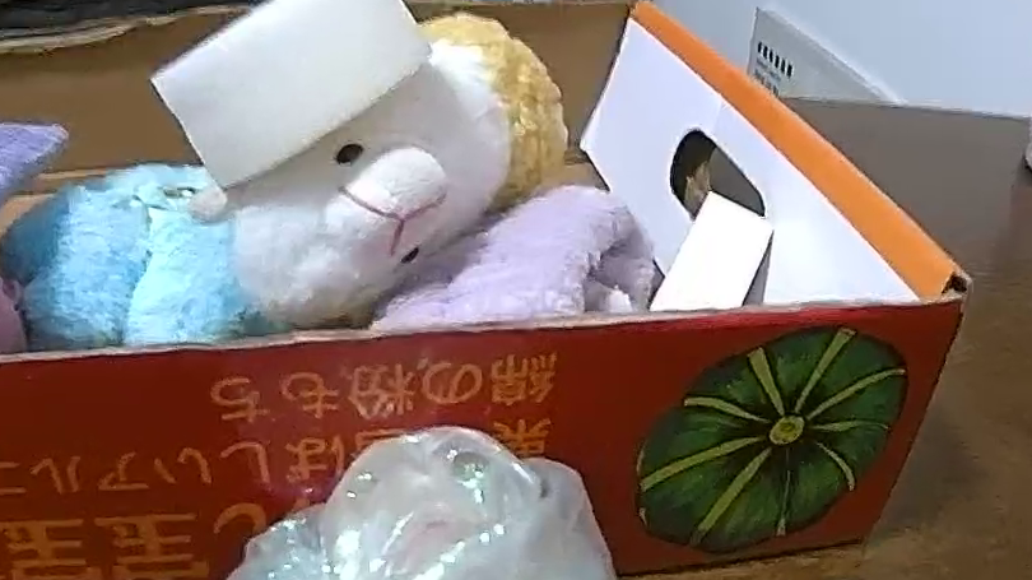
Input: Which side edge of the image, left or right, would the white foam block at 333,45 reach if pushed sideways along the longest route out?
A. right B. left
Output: A. right
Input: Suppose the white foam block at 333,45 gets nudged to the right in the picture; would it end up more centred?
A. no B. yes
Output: B. yes
